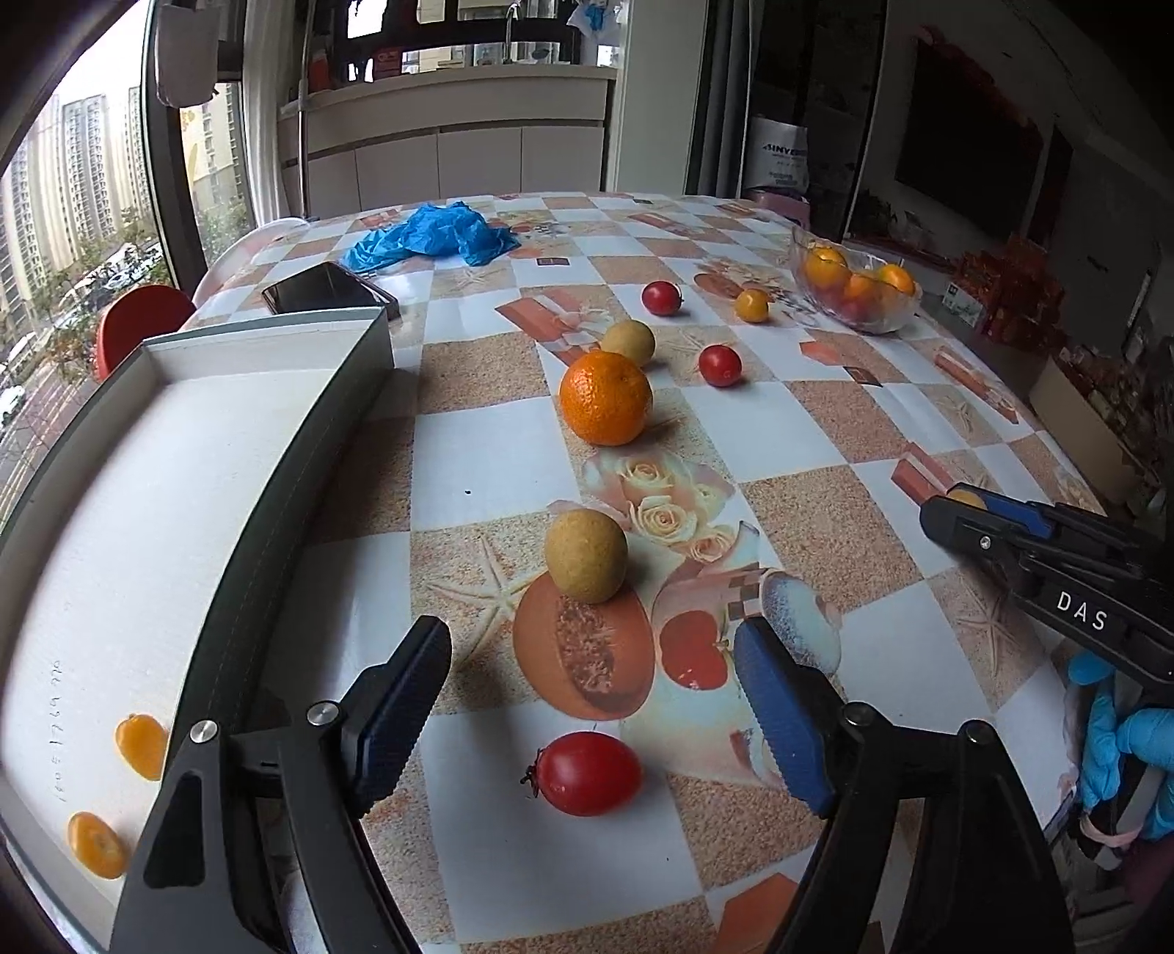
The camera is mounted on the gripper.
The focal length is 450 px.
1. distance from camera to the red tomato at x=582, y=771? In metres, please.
0.088 m.
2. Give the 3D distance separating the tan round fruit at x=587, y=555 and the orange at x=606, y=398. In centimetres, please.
6.6 cm.
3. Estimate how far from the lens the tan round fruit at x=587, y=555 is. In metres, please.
0.126 m.
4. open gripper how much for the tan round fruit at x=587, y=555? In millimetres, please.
25 mm.
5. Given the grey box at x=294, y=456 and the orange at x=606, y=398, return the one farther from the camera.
The orange.
